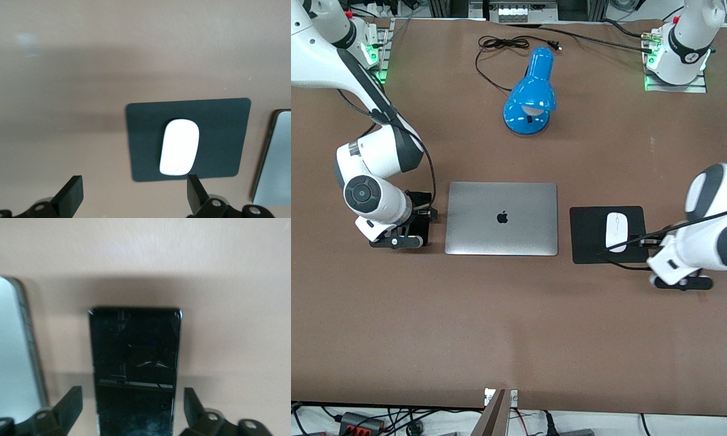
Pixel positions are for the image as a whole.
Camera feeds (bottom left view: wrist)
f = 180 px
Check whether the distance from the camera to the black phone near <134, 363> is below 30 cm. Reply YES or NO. YES
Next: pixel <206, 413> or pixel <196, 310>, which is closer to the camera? pixel <206, 413>
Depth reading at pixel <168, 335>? Somewhere near 13 cm.
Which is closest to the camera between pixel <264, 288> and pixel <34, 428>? Pixel <34, 428>, it seems.
